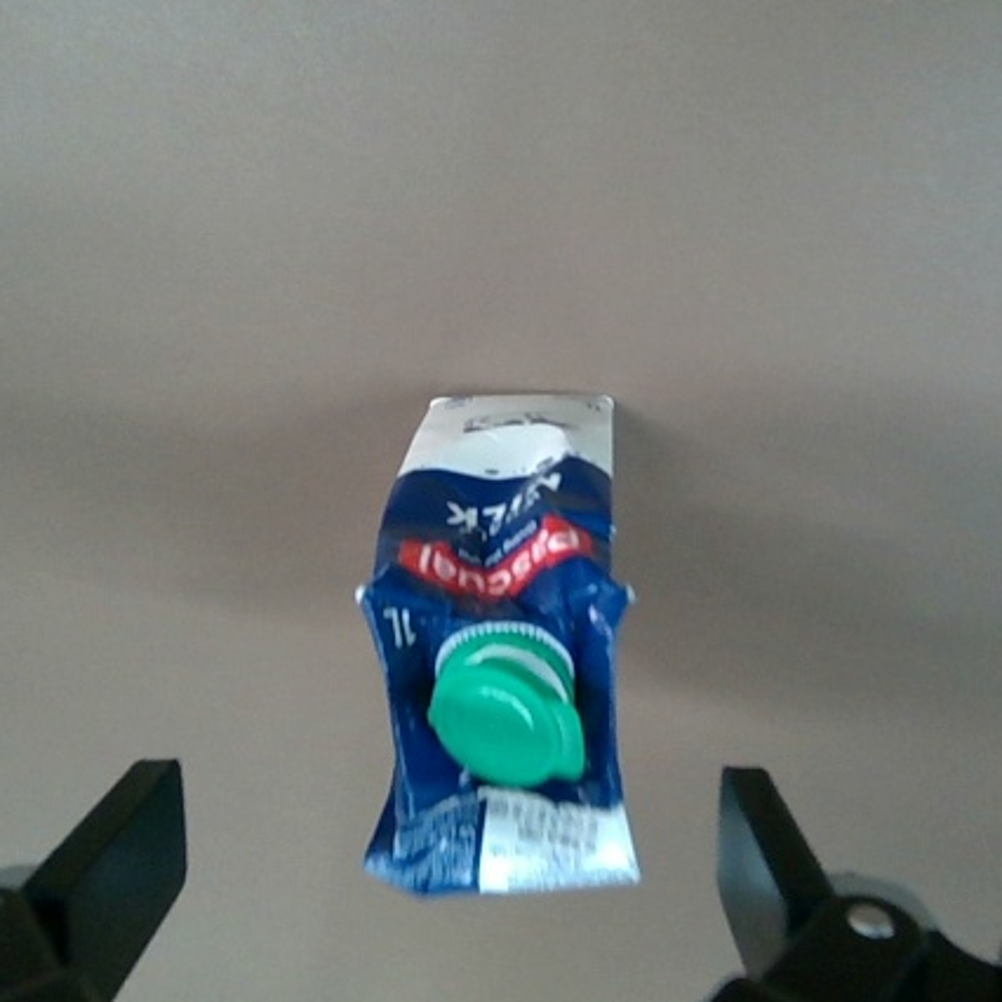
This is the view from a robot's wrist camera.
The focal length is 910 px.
**How broad is the green cap? Give it in meters. Roughly is fine. Digits only.**
0.03

**Quick one: depth of the green cap? Give it in meters. Roughly is fine. Digits only.**
0.19

